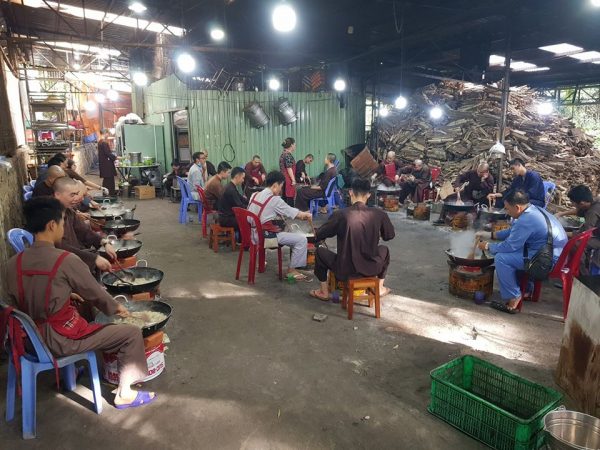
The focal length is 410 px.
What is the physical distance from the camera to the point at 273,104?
1269 centimetres

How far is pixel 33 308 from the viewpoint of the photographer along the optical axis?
2824mm

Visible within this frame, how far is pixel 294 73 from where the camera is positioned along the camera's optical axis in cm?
1458

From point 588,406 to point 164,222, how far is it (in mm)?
9117

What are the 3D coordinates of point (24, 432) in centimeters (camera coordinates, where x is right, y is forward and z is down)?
(-194, 291, 146)

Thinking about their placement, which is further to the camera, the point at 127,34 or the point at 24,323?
the point at 127,34

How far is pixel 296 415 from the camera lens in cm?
319

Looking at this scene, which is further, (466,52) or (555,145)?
(555,145)

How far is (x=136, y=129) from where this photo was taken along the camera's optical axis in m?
14.5

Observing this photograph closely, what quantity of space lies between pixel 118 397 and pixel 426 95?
13.7m

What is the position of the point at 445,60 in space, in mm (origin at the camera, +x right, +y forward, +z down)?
(4065, 11523, -4595)

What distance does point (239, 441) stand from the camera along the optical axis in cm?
292

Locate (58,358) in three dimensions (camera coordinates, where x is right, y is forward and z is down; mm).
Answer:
(-1724, 2945, 953)

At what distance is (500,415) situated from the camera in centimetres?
272

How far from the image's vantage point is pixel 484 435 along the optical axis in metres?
2.86

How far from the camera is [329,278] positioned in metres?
5.55

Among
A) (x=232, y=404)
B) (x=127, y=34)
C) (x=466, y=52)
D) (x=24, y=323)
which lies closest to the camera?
(x=24, y=323)

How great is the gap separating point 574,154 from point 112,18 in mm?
15346

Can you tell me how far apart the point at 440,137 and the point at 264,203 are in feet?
31.1

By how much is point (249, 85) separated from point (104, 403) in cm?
1272

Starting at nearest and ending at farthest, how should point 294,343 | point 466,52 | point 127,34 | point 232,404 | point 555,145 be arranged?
point 232,404, point 294,343, point 466,52, point 555,145, point 127,34

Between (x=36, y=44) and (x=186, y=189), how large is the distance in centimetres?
946
